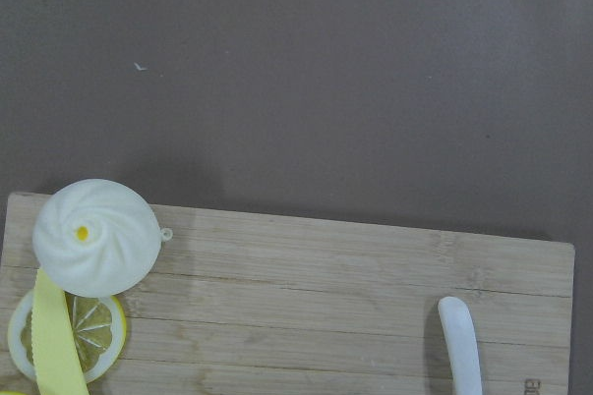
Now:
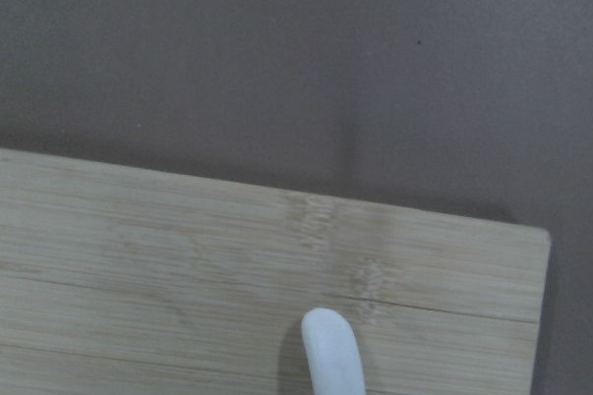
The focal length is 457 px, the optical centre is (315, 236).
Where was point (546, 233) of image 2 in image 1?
[572, 246]
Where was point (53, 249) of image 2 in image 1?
[302, 270]
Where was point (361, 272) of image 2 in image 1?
[472, 274]
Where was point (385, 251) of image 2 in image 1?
[484, 260]
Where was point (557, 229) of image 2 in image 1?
[577, 243]
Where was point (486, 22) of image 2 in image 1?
[526, 123]
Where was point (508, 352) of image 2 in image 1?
[557, 314]
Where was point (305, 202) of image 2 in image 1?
[438, 236]
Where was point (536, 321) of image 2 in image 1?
[570, 296]
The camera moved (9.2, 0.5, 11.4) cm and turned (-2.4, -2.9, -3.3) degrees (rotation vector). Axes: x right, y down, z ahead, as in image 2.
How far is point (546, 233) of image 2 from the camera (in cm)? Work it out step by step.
Same point in image 1: (572, 246)
Lens distortion: small
Without the rotation = (572, 246) rotated by (2.4, 2.9, 3.3) degrees = (603, 243)
Parallax in x = 603 - 546 = 57 px
Pixels from centre = 603 - 315 = 288 px
Depth = (focal length * move right - pixels from centre * move ahead) / parallax = (457 * 9.2 - 288 * 11.4) / 57 = (4204.4 - 3283.2) / 57 = 921.2 / 57 = 16.2 cm
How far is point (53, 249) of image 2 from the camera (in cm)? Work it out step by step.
Same point in image 1: (302, 270)
Lens distortion: small
Without the rotation = (302, 270) rotated by (2.4, 2.9, 3.3) degrees = (324, 251)
Parallax in x = 324 - 53 = 271 px
Pixels from centre = 324 - 315 = 9 px
Depth = (focal length * move right - pixels from centre * move ahead) / parallax = (457 * 9.2 - 9 * 11.4) / 271 = (4204.4 - 102.6) / 271 = 4101.8 / 271 = 15.1 cm
